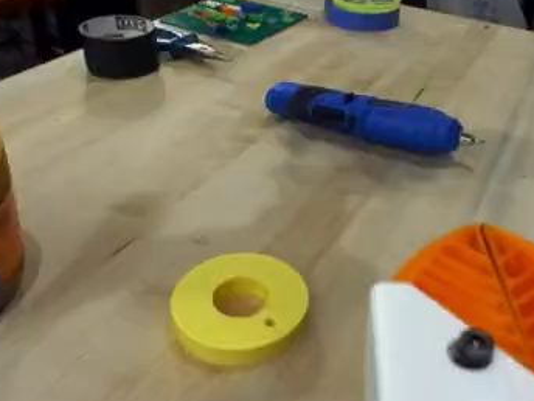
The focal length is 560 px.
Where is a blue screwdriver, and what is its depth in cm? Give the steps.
Location: (413, 128)
Edges: (265, 98), (481, 141)
Size in the image = sqrt((481 - 265)^2 + (141 - 98)^2) = 220 px
Physical size ≈ 23.4 cm
Distance from the camera = focal length * physical size / size in the image = 560 * 23.4 / 220 = 59.6 cm
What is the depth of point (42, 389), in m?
0.322
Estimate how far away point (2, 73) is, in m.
2.670
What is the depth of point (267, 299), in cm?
38.2
